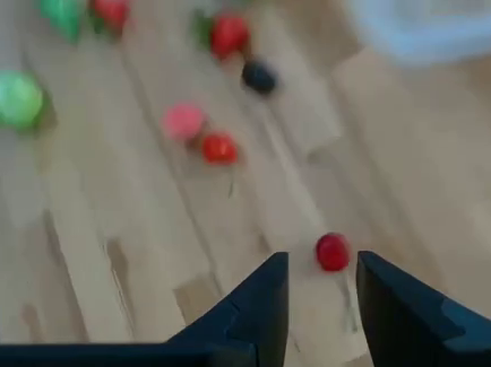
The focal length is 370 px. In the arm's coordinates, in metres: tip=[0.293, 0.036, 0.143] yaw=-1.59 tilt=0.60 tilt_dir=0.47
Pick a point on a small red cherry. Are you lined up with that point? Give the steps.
Small red cherry: pixel (332, 251)
Going straight down, the gripper lands at: (373, 267)
Error right in the picture: about -0.026 m
Error up in the picture: about 0.010 m
Picture right, in the arm's axes = (cos(yaw), sin(yaw)) = (cos(-1.59), sin(-1.59)) = (-0.019, -1.000)
Picture up, in the arm's axes = (-sin(yaw), cos(yaw)) = (1.000, -0.019)
Move = error right * picture right + error up * picture up = -0.026 * (-0.019, -1.000) + 0.010 * (1.000, -0.019) = (0.010, 0.026) m
Target = tip + move = (0.293, 0.036) + (0.010, 0.026) = (0.303, 0.062) m
Distance to move = sqrt(0.010^2 + 0.026^2) = 0.028 m
Lined up (within 0.02 m)? 0.028 >= 0.02, so no
